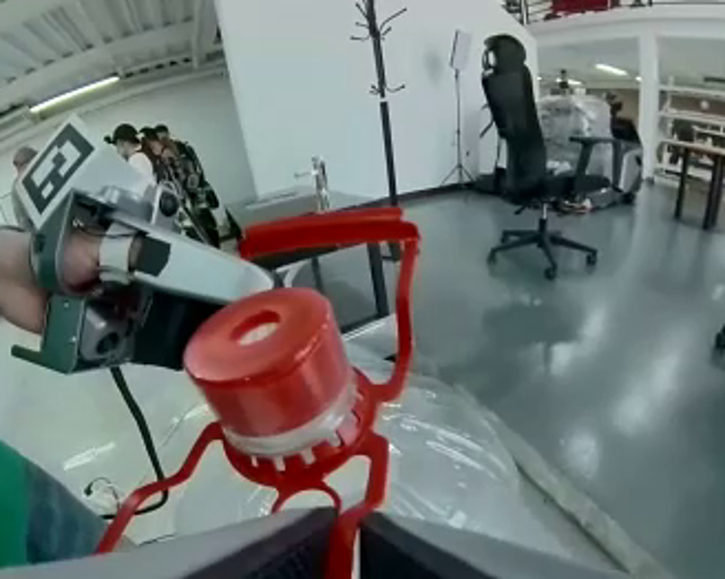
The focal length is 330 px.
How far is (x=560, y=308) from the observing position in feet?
4.670

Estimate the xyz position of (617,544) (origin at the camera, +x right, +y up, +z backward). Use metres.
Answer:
(0.625, -0.577, -0.534)

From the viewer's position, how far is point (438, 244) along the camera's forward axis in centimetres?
236.8

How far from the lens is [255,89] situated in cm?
246.0

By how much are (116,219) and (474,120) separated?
4.243m

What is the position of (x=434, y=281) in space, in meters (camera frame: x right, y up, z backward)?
(0.397, 0.047, -1.832)

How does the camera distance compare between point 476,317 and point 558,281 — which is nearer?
point 476,317

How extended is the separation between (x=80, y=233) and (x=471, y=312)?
148.0 cm

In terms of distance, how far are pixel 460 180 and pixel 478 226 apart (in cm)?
148.9

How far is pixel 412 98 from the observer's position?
336.2cm

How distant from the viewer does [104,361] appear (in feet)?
0.619

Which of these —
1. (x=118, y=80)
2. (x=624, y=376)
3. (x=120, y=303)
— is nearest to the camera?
(x=120, y=303)

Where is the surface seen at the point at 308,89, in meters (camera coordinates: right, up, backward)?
(-0.445, 1.727, -2.696)

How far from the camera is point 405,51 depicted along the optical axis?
10.345 ft

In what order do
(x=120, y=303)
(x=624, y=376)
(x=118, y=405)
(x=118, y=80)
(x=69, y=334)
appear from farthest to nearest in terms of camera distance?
(x=118, y=80) > (x=118, y=405) > (x=624, y=376) > (x=120, y=303) > (x=69, y=334)

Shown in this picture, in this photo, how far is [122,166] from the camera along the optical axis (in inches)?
7.49

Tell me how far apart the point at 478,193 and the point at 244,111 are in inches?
105.48

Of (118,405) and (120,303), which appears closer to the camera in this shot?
(120,303)

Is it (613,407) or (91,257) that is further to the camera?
(613,407)

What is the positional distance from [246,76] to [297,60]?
0.463 m

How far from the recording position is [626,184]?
305.5 centimetres

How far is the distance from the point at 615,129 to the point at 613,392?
3.360 meters

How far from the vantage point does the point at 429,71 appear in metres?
3.336
